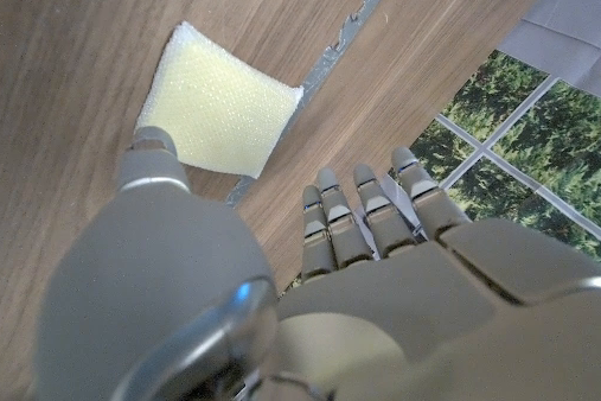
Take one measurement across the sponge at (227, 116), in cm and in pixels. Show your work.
True span ≈ 9.5 cm
Edges: (154, 75), (275, 143)
Apparent span = √((275 - 154)² + (143 - 75)²) = 139 px
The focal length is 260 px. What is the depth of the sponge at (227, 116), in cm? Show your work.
Depth = focal length × true span / apparent span = 260 × 9.5 / 139 = 17.8 cm
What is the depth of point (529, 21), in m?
0.37
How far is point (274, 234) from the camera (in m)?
0.35
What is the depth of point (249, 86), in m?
0.17
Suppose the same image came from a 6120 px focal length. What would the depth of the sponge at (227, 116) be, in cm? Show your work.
Depth = focal length × true span / apparent span = 6120 × 9.5 / 139 = 418.3 cm
